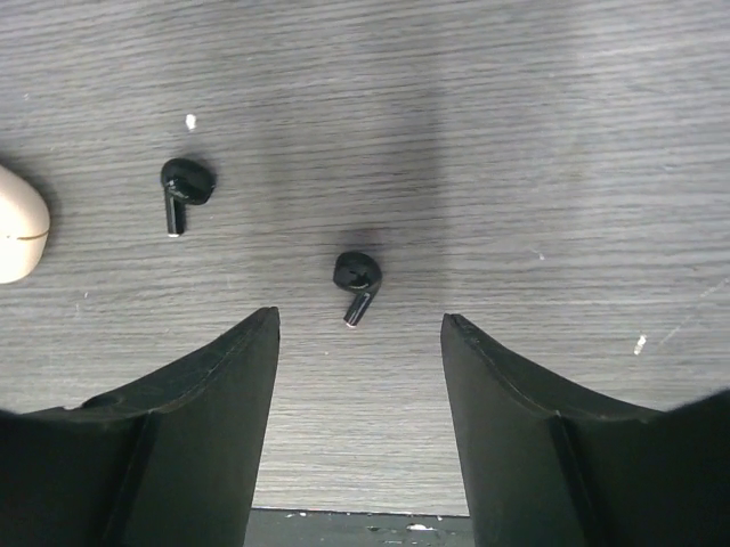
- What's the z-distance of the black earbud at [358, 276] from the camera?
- About 16.0 cm.
